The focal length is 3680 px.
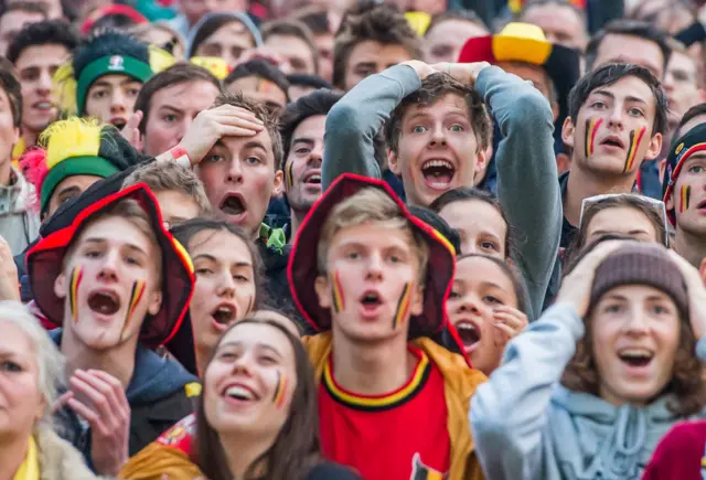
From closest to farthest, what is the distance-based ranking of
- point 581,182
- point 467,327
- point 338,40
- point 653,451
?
1. point 653,451
2. point 467,327
3. point 581,182
4. point 338,40

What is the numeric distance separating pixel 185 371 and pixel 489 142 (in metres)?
3.29

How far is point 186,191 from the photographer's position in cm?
1522

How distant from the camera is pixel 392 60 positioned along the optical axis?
824 inches

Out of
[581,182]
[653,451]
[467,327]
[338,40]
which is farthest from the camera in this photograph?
[338,40]

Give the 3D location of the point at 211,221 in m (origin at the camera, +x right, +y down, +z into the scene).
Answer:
(-0.56, -0.07, 14.65)

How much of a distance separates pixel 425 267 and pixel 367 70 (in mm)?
8011

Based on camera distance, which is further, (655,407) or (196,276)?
(196,276)

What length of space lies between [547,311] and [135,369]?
1963 mm

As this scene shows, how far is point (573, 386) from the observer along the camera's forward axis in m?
12.3

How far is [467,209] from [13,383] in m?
3.57

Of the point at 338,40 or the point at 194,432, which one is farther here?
the point at 338,40

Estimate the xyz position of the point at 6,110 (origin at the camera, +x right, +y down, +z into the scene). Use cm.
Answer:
(-170, -63, 1808)

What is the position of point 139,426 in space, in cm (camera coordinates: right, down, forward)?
(-77, 67, 1330)

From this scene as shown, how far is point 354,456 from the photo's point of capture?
492 inches

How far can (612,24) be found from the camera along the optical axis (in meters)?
22.1

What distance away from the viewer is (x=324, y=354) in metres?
13.1

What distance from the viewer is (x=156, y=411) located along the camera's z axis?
13.4 metres

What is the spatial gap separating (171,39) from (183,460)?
35.7 ft

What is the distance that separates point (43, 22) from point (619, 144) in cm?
606

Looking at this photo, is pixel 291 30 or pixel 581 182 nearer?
pixel 581 182

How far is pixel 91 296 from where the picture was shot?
44.3 ft

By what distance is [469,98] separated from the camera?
16.3m
